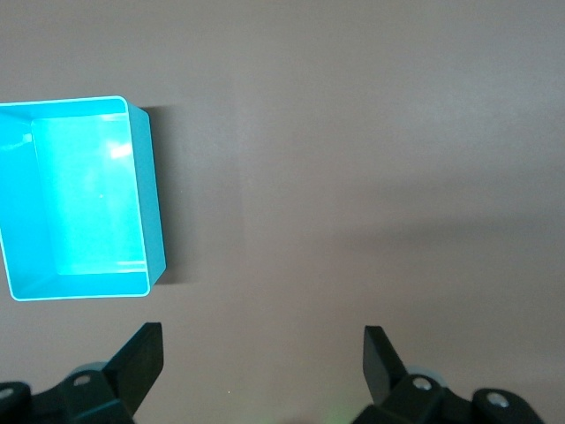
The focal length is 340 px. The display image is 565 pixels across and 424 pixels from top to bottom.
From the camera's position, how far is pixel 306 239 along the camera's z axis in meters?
0.644

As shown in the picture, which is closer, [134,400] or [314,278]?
[134,400]

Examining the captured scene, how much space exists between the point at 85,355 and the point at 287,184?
54.5 centimetres

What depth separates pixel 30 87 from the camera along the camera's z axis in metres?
0.611

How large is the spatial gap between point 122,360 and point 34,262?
2.103 feet

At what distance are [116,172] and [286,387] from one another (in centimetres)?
53.8

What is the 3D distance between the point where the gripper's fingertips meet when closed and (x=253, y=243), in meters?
0.486

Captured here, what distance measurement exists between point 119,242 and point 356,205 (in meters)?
0.456

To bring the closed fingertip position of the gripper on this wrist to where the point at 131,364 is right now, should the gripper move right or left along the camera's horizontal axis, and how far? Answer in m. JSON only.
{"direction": "left", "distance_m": 0.045}

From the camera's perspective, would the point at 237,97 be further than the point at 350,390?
No

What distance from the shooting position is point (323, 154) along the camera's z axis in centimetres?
61.7

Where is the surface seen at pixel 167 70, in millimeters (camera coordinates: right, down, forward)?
(-208, -257, 600)

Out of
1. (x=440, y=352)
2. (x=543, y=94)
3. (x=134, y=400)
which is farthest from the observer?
(x=440, y=352)

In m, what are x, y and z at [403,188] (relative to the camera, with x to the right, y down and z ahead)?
(0.214, -0.050, 0.623)

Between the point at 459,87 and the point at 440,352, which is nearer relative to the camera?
the point at 459,87

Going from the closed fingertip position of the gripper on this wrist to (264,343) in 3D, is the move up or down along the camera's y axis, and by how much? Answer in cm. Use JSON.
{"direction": "down", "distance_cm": 19.2}

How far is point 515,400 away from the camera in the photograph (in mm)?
95

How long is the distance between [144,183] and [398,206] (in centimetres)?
45.1

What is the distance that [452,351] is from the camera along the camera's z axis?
67.3 centimetres

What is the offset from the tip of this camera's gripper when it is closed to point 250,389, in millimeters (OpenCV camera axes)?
(-62, 296, 537)

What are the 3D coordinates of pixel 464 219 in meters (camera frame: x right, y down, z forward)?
(0.332, 0.007, 0.629)

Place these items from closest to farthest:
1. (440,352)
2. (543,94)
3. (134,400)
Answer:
(134,400), (543,94), (440,352)

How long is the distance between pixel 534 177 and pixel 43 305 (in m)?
0.972

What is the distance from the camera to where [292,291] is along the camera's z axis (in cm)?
66.2

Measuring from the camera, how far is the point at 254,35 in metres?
0.586

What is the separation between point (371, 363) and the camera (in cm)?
13.7

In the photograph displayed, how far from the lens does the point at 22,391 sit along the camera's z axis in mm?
104
